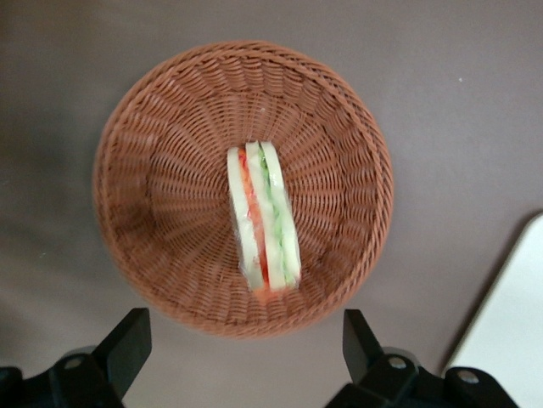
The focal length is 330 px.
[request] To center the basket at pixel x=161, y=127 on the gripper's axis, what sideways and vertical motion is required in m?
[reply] Left by 0.103 meters, up by 0.105 meters
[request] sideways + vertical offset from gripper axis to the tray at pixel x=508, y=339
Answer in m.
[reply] Right by 0.296 meters, down by 0.142 meters
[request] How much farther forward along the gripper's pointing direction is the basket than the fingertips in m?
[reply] Approximately 0.196 meters
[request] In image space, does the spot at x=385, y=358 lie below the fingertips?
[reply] Yes
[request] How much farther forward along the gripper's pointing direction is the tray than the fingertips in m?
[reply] Approximately 0.208 meters
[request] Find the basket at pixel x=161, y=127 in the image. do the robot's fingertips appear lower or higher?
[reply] Lower
